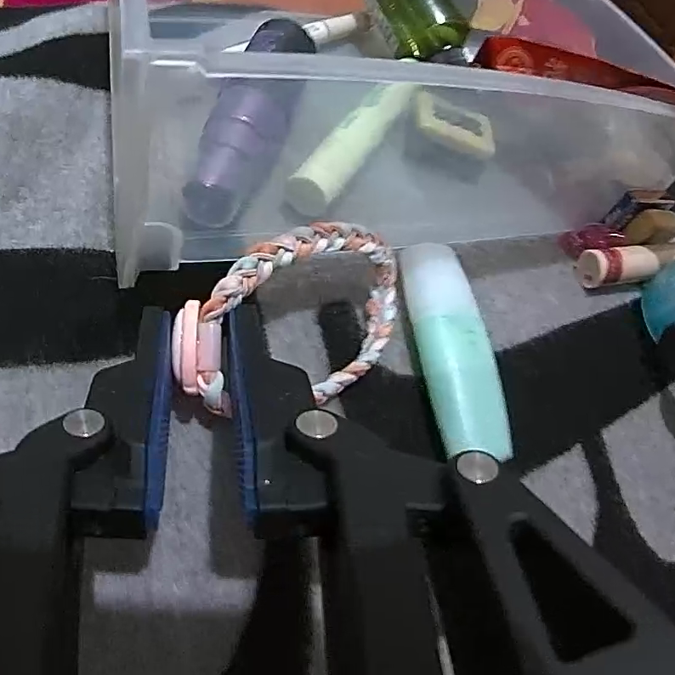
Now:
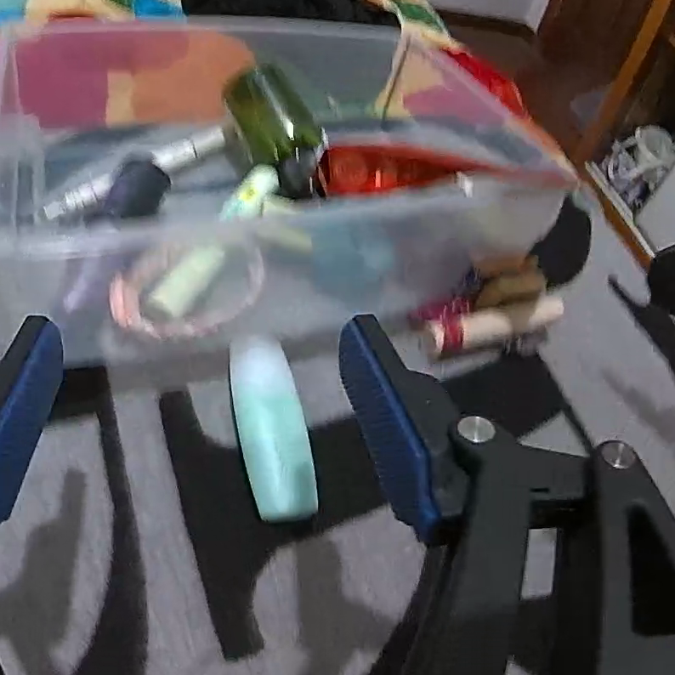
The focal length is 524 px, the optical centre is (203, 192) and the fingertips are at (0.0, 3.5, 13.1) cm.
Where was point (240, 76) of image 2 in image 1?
out of view
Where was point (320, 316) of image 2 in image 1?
[479, 229]
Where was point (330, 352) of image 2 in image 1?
[492, 273]
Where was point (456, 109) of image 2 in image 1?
[601, 26]
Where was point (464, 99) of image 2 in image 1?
[606, 17]
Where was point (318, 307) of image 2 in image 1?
[475, 218]
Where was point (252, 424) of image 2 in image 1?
[434, 347]
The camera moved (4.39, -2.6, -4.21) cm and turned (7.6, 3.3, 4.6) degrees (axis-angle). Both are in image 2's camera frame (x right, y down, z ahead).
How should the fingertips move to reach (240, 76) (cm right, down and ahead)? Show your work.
In image 1: out of view, so can't triangulate
Depth by eye: about 28.3 cm
Right of the camera = (x - centre x) * depth / focal length = (240 - 203) * 28.3 / 524 = 2.0 cm
Down from the camera = (y - centre y) * depth / focal length = (76 - 192) * 28.3 / 524 = -6.3 cm
Offset = (right, down, depth) - fingertips = (2.0, -6.3, 28.3) - (0.0, 3.5, 13.1) = (2.0, -9.8, 15.2) cm
Would the fingertips close on that exact spot? no
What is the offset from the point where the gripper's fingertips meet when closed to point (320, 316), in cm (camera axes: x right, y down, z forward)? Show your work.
In image 1: (479, 229)
Lens distortion: too large to triangulate
Depth by eye: about 20.9 cm
Right of the camera: about 4.9 cm
Down from the camera: about 5.2 cm
Offset = (right, down, depth) - fingertips = (4.9, 5.2, 20.9) - (0.0, 3.5, 13.1) = (4.9, 1.7, 7.8) cm
Would the fingertips close on that exact spot? no
